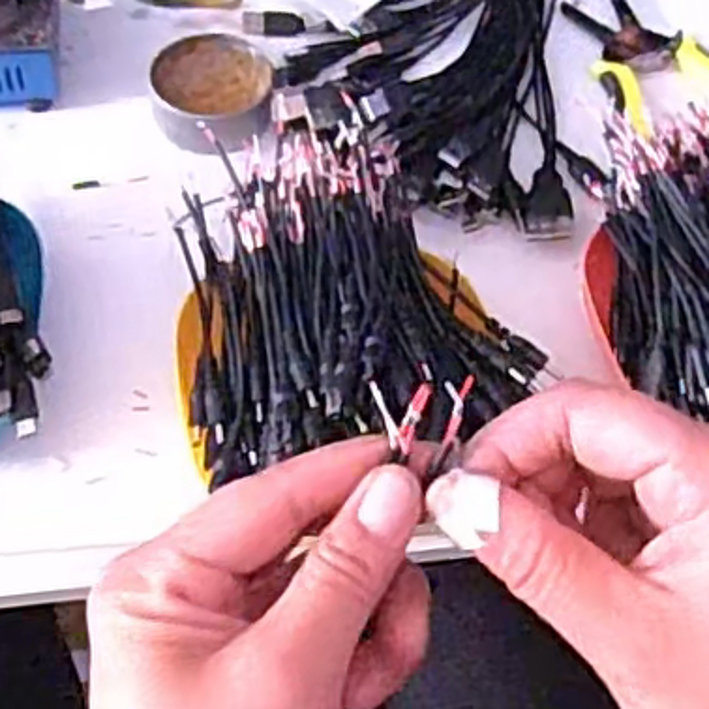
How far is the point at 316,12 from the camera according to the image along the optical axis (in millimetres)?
597

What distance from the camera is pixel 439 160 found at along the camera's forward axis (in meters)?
0.521

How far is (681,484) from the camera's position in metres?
0.253

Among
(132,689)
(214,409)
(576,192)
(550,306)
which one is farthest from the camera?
(576,192)

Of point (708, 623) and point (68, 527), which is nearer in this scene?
point (708, 623)

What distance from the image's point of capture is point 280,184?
18.56 inches

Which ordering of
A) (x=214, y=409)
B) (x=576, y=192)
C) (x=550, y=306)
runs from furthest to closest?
1. (x=576, y=192)
2. (x=550, y=306)
3. (x=214, y=409)

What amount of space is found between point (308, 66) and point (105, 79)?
0.112 meters

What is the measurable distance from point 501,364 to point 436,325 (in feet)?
0.103

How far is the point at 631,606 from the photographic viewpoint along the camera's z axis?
0.254 meters

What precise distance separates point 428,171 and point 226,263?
0.115m

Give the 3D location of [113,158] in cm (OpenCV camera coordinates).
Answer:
(-12.5, -10.2, 54.6)

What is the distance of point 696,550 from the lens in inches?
9.90

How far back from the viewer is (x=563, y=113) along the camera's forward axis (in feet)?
1.897

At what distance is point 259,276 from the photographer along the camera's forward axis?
1.488ft

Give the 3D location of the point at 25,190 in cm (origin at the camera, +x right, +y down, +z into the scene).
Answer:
(-16.4, -8.2, 52.8)

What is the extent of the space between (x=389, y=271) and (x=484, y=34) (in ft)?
0.690

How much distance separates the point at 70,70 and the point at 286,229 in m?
0.201

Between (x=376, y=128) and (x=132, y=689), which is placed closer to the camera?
(x=132, y=689)

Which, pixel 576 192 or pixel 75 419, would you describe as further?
pixel 576 192

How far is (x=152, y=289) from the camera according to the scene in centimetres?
50.6

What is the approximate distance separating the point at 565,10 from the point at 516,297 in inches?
9.10

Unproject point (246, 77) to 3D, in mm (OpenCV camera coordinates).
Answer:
(-58, -147, 557)
